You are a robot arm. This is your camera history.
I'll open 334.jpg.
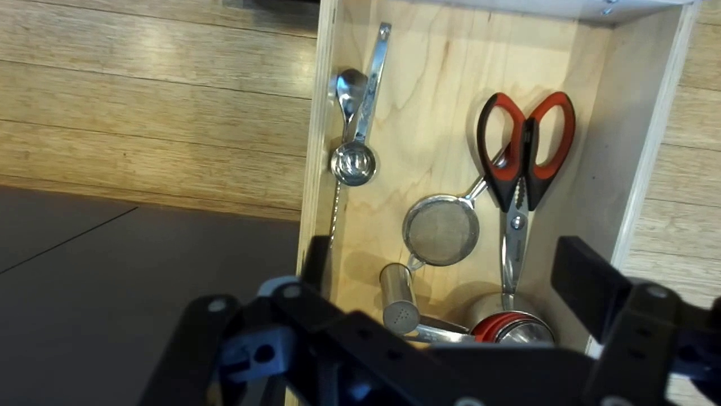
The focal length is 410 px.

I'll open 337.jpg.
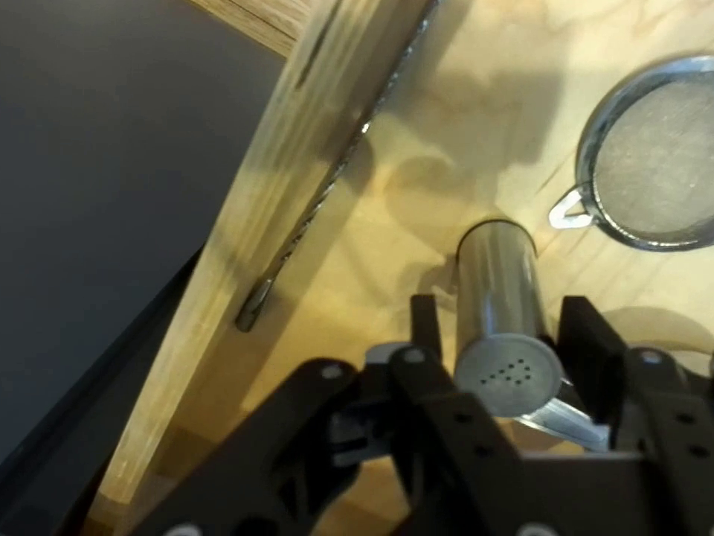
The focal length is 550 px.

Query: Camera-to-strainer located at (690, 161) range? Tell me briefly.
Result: About 196 mm from the camera.
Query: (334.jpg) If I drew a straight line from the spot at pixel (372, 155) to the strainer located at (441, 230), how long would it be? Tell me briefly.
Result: Roughly 106 mm in a straight line.
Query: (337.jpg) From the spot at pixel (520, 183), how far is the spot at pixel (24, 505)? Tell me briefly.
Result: ~211 mm
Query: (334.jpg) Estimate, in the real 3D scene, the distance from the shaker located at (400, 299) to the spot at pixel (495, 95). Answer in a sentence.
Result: They're about 199 mm apart.
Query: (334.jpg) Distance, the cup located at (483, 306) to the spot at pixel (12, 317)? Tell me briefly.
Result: Straight line: 546 mm.
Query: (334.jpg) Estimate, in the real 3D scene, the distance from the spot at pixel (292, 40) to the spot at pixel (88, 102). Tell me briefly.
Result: Close to 523 mm.
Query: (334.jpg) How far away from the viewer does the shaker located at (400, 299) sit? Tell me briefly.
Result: 354 mm, roughly.
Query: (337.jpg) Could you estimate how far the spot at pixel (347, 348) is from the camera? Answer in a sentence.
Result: The depth is 269 mm.
